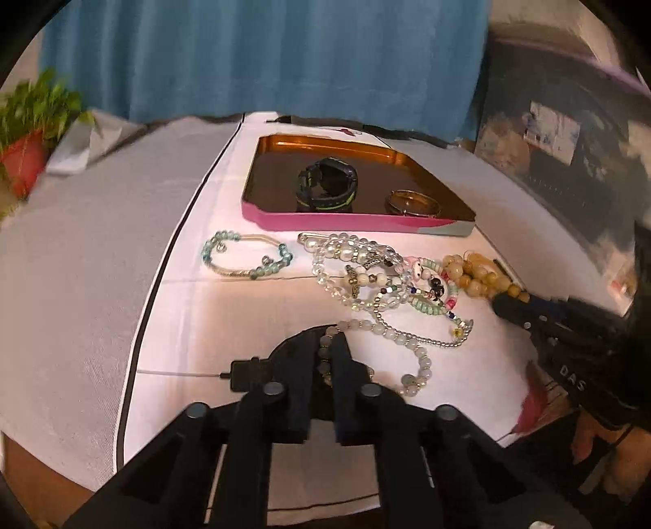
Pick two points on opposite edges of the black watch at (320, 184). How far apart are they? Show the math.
True size ≈ 5.4 cm
Opposite edges: (298, 184), (357, 185)
Size in the image = √((357 - 298)² + (185 - 184)²) = 59 px
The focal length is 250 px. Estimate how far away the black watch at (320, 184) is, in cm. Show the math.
Distance from the camera = focal length · true size / size in the image = 250 · 5.4 / 59 = 22.9 cm
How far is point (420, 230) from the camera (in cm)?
21.9
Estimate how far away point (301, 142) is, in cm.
37.4
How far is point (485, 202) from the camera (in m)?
0.335
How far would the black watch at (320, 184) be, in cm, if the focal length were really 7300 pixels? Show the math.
Distance from the camera = focal length · true size / size in the image = 7300 · 5.4 / 59 = 668.1 cm
